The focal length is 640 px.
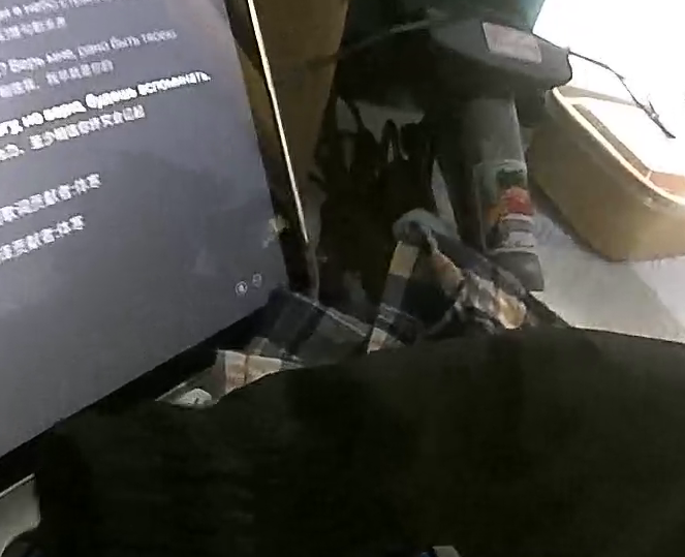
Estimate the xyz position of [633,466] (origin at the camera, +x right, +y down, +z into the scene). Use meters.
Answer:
(0.073, 0.042, 0.141)

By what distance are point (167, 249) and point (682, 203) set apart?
29.1 centimetres

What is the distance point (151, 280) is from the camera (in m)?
0.18

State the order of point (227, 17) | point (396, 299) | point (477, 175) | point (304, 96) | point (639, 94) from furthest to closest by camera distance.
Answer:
point (639, 94) > point (477, 175) > point (304, 96) > point (396, 299) > point (227, 17)

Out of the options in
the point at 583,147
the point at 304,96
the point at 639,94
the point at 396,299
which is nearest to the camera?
the point at 396,299

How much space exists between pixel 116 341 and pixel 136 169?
0.05 meters

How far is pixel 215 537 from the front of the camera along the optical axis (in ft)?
0.33

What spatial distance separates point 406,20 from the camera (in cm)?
28.6

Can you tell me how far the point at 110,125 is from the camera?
16.6 centimetres

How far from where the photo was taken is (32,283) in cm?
15.3

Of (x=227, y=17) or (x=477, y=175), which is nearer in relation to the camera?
(x=227, y=17)

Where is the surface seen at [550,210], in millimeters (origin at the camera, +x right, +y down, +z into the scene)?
(127, -44, 374)

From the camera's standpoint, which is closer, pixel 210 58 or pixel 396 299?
pixel 210 58

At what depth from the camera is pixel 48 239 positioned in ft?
0.51

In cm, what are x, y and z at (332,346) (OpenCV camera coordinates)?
(-0.3, 2.2, 20.7)

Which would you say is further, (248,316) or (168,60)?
(248,316)

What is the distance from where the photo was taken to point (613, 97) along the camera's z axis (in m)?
0.39

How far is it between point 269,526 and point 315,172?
0.21 meters

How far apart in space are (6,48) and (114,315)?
8.2 cm

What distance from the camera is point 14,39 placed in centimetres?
14.1

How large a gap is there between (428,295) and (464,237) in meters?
0.08

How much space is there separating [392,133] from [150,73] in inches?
6.43

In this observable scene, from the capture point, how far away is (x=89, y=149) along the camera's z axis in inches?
6.37
